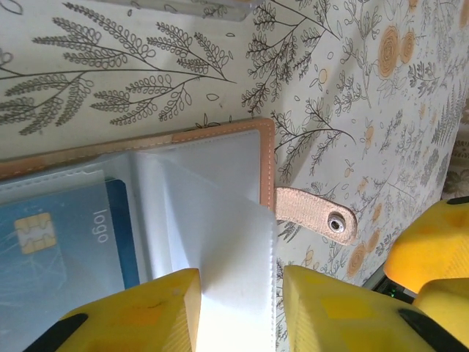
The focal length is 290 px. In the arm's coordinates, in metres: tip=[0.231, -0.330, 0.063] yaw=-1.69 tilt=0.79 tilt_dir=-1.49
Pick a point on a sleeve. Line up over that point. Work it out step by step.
Sleeve: pixel (234, 242)
Going straight down, the gripper lands at: (242, 281)
Offset right in the image ≈ -0.003 m
Offset up in the image ≈ 0.017 m
Image right, in the arm's axes = (cos(yaw), sin(yaw)) = (cos(-1.69), sin(-1.69)) = (-0.119, -0.993)
Image up, in the arm's axes = (-sin(yaw), cos(yaw)) = (0.993, -0.119)
Move = offset right × image right + offset up × image up = -0.003 × (-0.119, -0.993) + 0.017 × (0.993, -0.119) = (0.017, 0.001) m
Target = tip + move = (0.231, -0.330) + (0.017, 0.001) = (0.248, -0.329) m
Length of the move = √(0.017² + 0.001²) = 0.017 m
Lined up before the move (within 0.02 m)? 0.017 < 0.02, so yes
